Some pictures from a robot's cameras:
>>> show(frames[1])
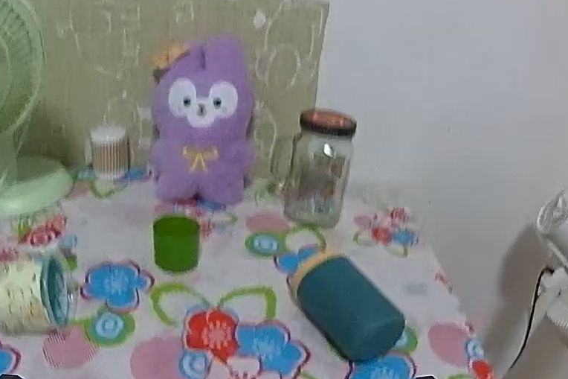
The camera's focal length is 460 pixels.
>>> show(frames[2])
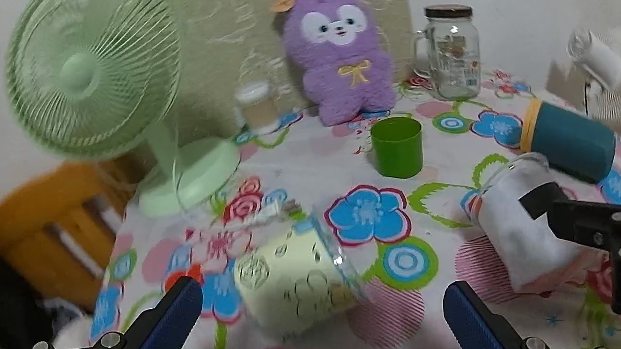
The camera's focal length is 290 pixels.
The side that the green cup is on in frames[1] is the left.
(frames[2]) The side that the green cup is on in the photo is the right.
